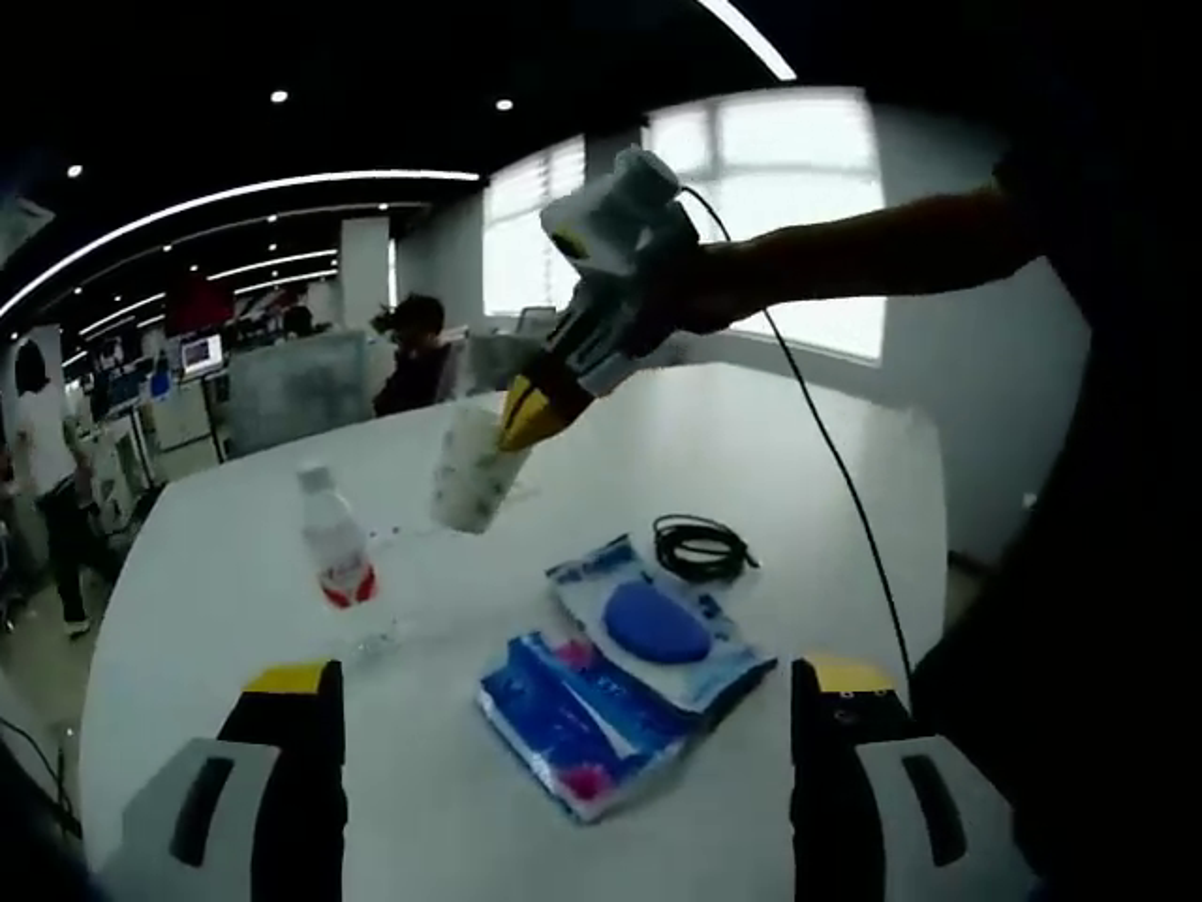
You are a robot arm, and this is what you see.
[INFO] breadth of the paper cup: 0.055m
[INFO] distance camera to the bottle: 0.252m
